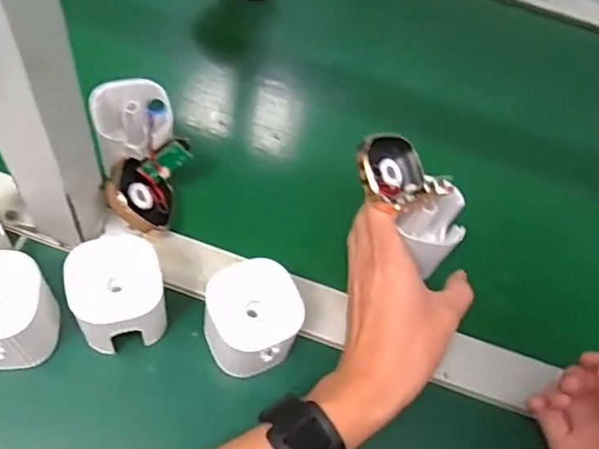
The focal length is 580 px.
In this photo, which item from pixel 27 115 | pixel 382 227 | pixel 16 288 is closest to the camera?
pixel 27 115

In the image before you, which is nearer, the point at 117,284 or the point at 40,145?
the point at 40,145

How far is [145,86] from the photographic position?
0.433 metres

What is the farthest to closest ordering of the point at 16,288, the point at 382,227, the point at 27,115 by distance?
the point at 382,227 → the point at 16,288 → the point at 27,115

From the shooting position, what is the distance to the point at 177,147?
0.417m

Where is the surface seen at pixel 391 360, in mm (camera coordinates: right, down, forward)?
(55, 82, 354)

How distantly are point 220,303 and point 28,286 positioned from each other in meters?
0.111

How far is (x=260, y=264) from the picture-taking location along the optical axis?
36.4cm

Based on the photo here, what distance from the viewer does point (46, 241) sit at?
41.7cm

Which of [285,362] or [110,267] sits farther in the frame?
[285,362]

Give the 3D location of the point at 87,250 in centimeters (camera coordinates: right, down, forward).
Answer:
(-12.9, 1.5, 34.9)

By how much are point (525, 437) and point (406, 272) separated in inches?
5.47

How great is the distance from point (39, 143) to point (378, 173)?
21.3 centimetres

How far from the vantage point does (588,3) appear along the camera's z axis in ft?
2.173

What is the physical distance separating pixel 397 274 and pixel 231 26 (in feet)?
1.127

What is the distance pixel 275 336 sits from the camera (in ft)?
1.157

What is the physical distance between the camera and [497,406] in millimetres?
399

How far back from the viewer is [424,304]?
367mm

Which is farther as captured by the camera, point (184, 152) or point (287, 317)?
point (184, 152)

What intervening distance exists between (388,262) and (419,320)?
0.134 feet

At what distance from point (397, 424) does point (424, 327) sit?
0.098m

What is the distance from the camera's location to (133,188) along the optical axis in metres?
0.415

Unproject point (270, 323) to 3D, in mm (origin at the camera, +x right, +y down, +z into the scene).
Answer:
(-18, 61, 357)
